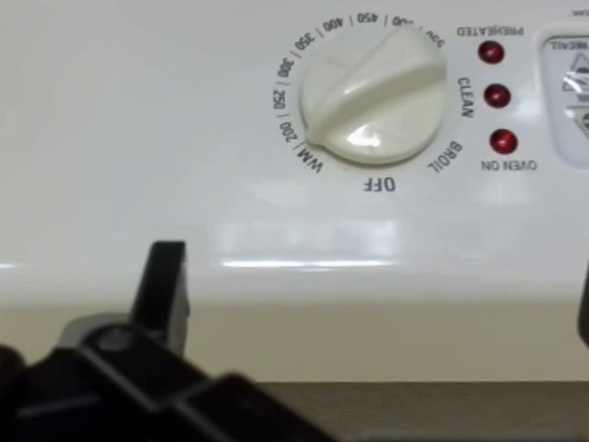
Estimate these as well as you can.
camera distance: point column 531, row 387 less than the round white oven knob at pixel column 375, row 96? no
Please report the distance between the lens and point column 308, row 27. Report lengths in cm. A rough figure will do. It's roughly 28 centimeters from the lens.
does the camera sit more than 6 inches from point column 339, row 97 yes
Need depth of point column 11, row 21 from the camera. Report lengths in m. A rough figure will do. Point column 11, row 21 sits about 0.27 meters away.
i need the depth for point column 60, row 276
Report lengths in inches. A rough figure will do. About 10 inches from the camera.
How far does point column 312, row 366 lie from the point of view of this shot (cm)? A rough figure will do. Maybe 29 centimeters.
